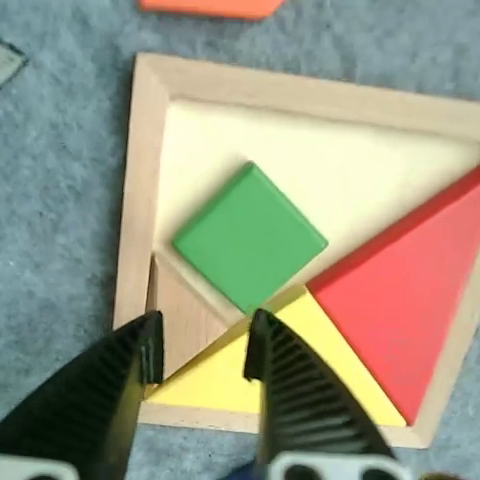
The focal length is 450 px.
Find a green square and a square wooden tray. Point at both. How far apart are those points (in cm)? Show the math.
Green square: at (249, 240), depth ≈ 13.8 cm
Square wooden tray: at (240, 112), depth ≈ 13.2 cm
Gap across the image ≈ 3.8 cm
Depth gap = 13.8 - 13.2 = 0.6 cm
Distance = sqrt(gap across the image^2 + depth gap^2) = sqrt(3.8^2 + 0.6^2) = 3.8 cm
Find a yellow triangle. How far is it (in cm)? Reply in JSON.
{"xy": [212, 382], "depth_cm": 15.4}
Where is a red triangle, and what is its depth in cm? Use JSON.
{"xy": [392, 294], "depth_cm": 14.5}
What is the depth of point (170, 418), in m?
0.160
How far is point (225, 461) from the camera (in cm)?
17.8
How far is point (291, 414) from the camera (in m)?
0.086
